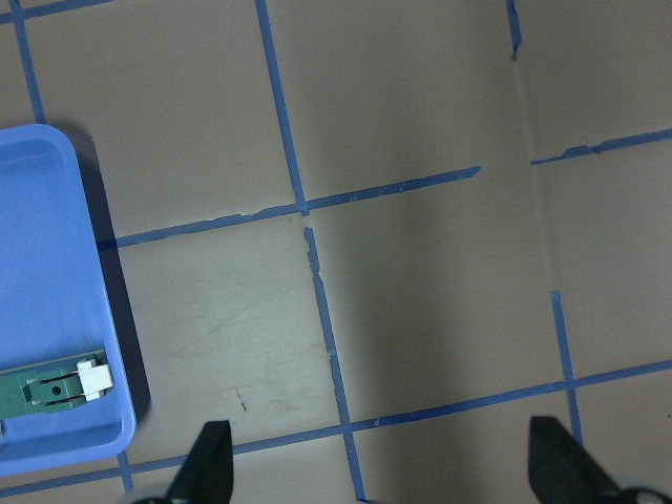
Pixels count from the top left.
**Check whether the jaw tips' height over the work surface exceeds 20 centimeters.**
Yes

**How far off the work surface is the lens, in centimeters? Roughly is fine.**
50

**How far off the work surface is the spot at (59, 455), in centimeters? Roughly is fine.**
3

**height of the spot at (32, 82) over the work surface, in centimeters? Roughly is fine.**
0

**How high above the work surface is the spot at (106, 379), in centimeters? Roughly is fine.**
4

